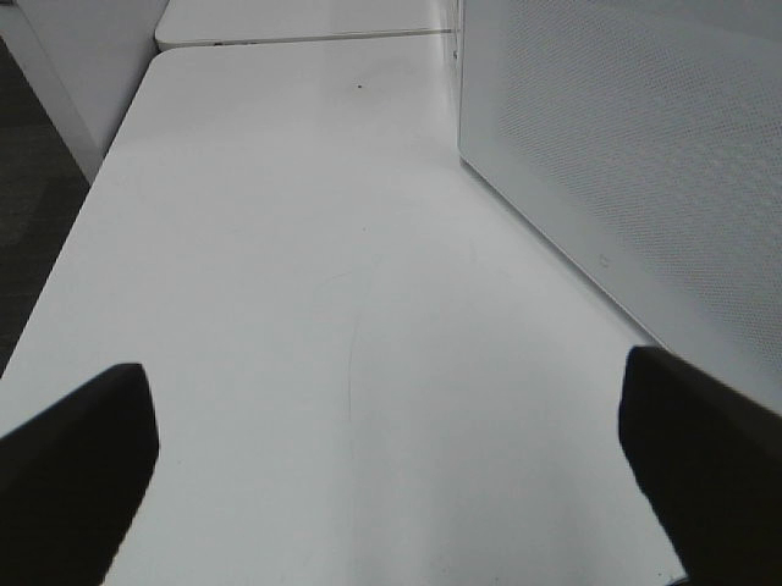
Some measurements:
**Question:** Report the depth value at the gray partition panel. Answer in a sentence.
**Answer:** The distance from the camera to the gray partition panel is 13.6in.

